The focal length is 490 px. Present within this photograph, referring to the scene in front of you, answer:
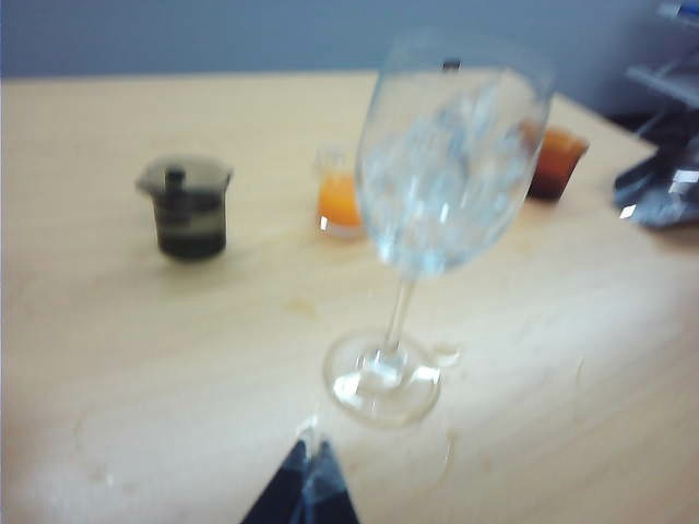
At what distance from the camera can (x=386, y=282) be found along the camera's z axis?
389 mm

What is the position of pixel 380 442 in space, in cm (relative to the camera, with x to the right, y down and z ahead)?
(1.2, 10.0, 27.7)

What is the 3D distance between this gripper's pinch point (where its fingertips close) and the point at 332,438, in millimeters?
189

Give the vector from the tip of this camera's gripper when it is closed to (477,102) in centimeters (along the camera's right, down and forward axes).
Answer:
(5.4, -9.9, 9.3)

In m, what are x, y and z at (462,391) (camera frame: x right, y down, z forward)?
(0.065, 0.081, 0.314)

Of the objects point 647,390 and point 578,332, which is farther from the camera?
point 578,332

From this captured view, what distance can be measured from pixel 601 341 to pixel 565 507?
0.481ft

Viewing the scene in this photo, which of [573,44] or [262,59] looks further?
[573,44]

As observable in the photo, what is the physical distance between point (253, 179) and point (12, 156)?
0.715 ft

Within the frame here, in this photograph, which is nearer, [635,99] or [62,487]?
[62,487]

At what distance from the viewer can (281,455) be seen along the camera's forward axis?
0.263 meters

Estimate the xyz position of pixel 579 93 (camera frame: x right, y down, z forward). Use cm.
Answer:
(120.5, -93.0, 272.3)

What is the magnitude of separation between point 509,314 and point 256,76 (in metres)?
0.517

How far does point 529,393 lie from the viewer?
1.051ft

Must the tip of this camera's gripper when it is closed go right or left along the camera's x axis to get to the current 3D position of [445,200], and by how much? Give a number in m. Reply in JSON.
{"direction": "right", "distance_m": 0.044}

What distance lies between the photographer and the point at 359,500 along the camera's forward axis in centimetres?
25.0

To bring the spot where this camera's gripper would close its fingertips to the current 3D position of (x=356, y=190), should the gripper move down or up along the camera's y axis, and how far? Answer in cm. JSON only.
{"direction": "up", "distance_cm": 7.0}

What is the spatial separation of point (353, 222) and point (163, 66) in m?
1.505

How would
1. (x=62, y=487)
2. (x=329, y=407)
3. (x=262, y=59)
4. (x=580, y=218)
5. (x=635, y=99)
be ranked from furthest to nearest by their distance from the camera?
(x=635, y=99)
(x=262, y=59)
(x=580, y=218)
(x=329, y=407)
(x=62, y=487)

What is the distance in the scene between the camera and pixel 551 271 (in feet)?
1.414

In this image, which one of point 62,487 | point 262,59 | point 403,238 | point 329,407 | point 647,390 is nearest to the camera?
point 403,238

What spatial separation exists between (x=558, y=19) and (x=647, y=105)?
3.461 feet

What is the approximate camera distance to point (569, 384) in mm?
331

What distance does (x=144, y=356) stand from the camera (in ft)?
0.988

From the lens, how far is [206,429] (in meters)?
0.269

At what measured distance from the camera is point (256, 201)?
0.454 metres

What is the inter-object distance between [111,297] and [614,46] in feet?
9.743
